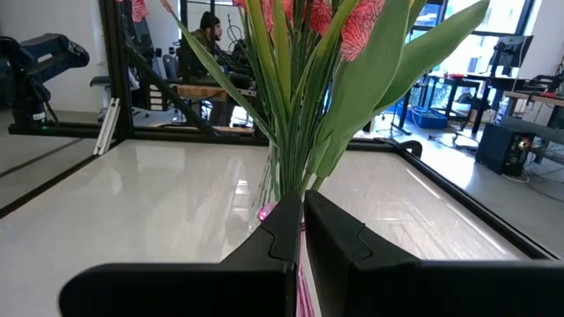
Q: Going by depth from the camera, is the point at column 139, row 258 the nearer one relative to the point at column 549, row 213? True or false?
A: true
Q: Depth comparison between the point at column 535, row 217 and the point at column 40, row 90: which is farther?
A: the point at column 535, row 217
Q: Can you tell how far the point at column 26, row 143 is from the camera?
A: 0.71 m
